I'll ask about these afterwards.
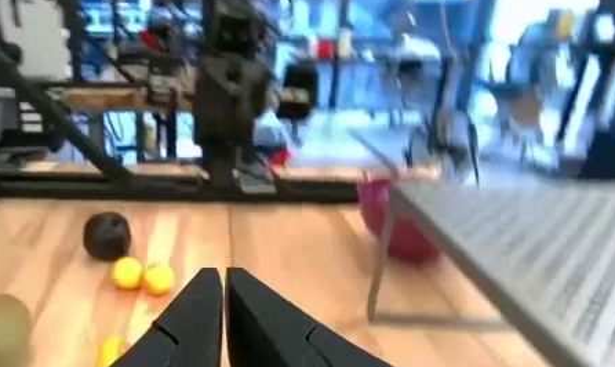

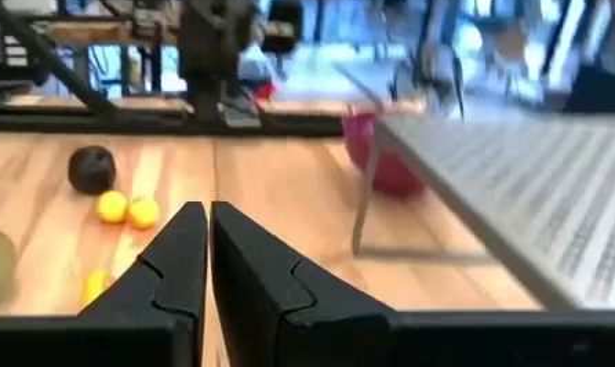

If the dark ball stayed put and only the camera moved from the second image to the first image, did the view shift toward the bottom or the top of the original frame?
The top
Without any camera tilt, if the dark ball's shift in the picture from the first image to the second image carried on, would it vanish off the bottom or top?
Top
